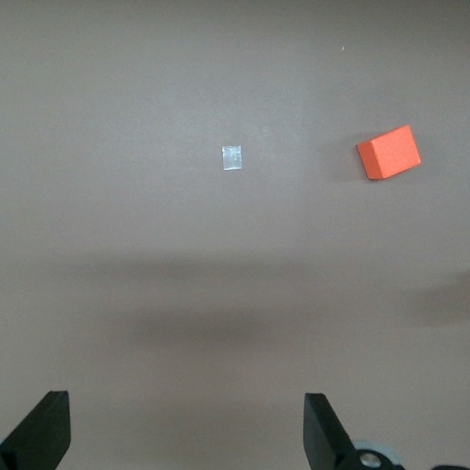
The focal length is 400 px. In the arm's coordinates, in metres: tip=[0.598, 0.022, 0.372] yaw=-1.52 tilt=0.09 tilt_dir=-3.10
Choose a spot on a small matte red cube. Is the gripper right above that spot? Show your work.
Small matte red cube: pixel (389, 153)
Where the gripper would land: (205, 249)
Gap right in the picture: about 0.219 m
Gap up in the picture: about 0.118 m
Picture right, in the arm's axes = (cos(yaw), sin(yaw)) = (cos(-1.52), sin(-1.52)) = (0.051, -0.999)
Picture up, in the arm's axes = (-sin(yaw), cos(yaw)) = (0.999, 0.051)
Move = gap right * picture right + gap up * picture up = 0.219 * (0.051, -0.999) + 0.118 * (0.999, 0.051) = (0.129, -0.213) m
Goal = tip + move = (0.598, 0.022) + (0.129, -0.213) = (0.727, -0.191) m
Length of the move = sqrt(0.129^2 + (-0.213)^2) = 0.249 m
Lined up (within 0.02 m)? 0.249 >= 0.02, so no
